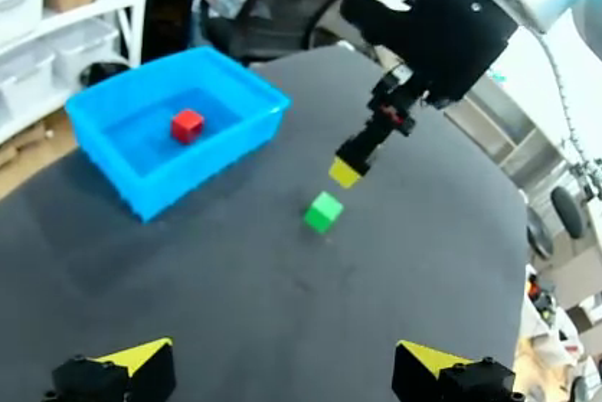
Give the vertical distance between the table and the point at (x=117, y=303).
Its height is 0 mm.
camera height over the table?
It's 277 mm up.
